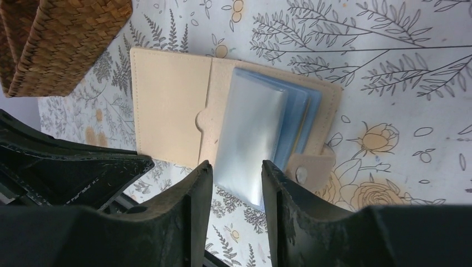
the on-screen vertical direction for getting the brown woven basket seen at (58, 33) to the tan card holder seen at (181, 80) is down
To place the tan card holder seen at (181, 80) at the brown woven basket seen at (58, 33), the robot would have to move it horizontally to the left in the image.
